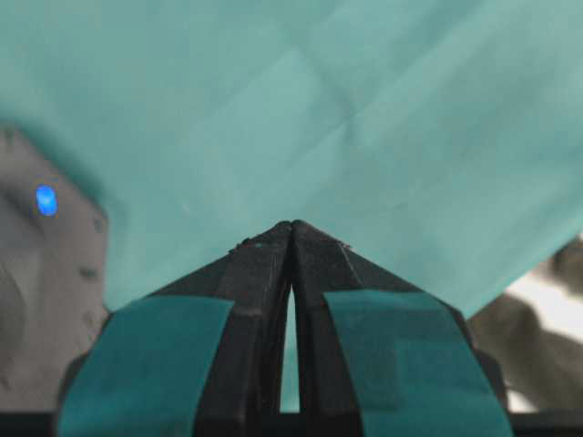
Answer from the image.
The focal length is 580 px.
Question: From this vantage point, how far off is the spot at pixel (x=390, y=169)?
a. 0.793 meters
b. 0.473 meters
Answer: b. 0.473 meters

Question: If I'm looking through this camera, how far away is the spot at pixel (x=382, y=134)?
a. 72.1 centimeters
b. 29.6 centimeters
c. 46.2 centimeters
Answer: c. 46.2 centimeters

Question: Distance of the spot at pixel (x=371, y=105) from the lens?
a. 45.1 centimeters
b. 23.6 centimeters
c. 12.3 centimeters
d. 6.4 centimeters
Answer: a. 45.1 centimeters

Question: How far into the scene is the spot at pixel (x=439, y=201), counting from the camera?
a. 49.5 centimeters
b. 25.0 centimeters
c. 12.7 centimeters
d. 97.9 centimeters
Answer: a. 49.5 centimeters

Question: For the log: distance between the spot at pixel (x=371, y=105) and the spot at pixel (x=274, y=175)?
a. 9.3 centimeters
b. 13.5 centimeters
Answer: a. 9.3 centimeters

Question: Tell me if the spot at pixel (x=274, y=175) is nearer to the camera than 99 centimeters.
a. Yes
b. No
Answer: a. Yes

